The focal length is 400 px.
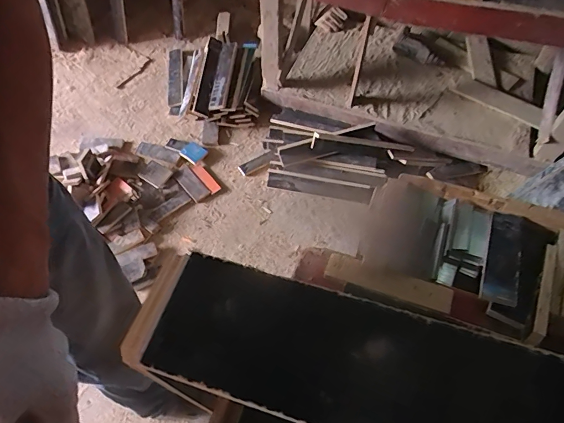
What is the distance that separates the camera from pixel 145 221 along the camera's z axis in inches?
57.96

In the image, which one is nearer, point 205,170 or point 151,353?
point 151,353

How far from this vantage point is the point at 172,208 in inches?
59.46

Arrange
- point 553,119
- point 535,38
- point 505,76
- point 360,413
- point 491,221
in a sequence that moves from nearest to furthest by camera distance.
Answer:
point 360,413 → point 491,221 → point 535,38 → point 553,119 → point 505,76

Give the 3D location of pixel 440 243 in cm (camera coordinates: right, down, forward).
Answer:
(27.1, 5.4, 67.8)

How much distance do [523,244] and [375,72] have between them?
1338 mm

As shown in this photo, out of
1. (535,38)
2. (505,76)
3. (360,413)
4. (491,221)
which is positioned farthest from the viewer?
(505,76)

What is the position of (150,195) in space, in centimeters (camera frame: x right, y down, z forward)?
(-50.7, -6.3, 153.5)

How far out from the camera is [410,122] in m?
1.547

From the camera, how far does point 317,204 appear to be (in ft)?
4.947

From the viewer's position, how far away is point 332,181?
1.510 m

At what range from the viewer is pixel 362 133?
156.0 centimetres

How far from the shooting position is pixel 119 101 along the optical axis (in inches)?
73.10

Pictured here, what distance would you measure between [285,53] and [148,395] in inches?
54.18

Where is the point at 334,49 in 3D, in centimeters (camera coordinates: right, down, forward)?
(24.1, -74.2, 182.2)

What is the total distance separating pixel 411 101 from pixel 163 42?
4.116ft

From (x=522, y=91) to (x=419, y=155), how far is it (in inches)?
23.70

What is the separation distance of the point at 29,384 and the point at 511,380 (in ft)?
1.020

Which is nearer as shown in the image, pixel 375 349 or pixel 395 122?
pixel 375 349

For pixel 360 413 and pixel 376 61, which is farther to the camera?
pixel 376 61

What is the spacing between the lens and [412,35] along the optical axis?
1787mm

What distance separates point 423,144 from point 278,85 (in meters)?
0.628

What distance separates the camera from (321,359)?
7.30 inches
